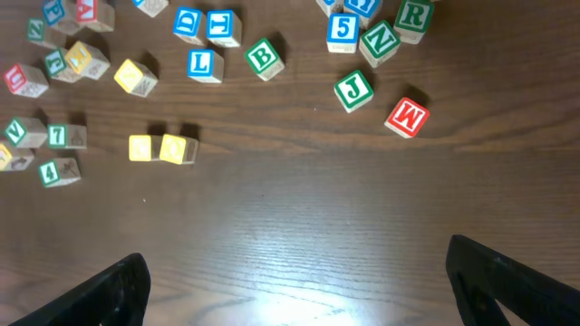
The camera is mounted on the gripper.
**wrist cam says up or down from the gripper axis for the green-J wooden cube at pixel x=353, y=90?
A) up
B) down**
A) up

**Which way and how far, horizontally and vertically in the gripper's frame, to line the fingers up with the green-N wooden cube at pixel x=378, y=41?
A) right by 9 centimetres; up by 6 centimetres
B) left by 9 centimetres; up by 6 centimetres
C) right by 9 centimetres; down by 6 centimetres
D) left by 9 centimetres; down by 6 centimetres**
A) right by 9 centimetres; up by 6 centimetres

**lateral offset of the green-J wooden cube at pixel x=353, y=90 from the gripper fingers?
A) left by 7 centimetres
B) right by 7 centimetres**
B) right by 7 centimetres

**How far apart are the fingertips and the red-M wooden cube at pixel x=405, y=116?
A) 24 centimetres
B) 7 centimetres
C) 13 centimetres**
A) 24 centimetres

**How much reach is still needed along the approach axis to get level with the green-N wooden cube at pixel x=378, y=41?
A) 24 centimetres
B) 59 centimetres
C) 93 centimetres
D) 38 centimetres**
A) 24 centimetres

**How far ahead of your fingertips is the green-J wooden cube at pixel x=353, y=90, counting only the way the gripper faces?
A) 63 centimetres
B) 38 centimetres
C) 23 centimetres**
C) 23 centimetres

